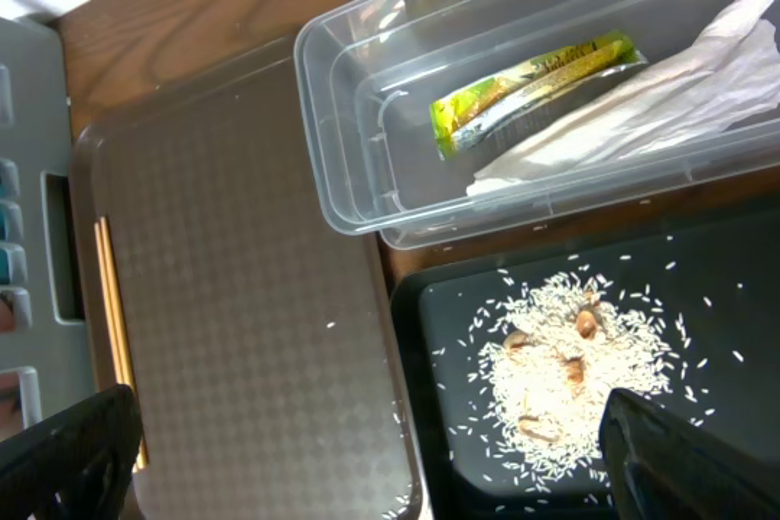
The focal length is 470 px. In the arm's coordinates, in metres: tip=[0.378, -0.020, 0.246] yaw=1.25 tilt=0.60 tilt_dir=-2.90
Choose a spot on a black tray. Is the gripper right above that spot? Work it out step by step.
Black tray: at (759, 244)
Where the gripper would land: (487, 330)
Gap right in the image: about 0.158 m
Gap up in the image: about 0.056 m
Image right, in the arm's axes = (cos(yaw), sin(yaw)) = (cos(1.25), sin(1.25)) = (0.315, 0.949)
Image up, in the arm's axes = (-sin(yaw), cos(yaw)) = (-0.949, 0.315)
Move = gap right * image right + gap up * image up = 0.158 * (0.315, 0.949) + 0.056 * (-0.949, 0.315) = (-0.003, 0.168) m
New position = tip + move = (0.378, -0.020) + (-0.003, 0.168) = (0.375, 0.148) m
Length of the move = sqrt((-0.003)^2 + 0.168^2) = 0.168 m
Lined up (within 0.02 m)? 0.168 >= 0.02, so no
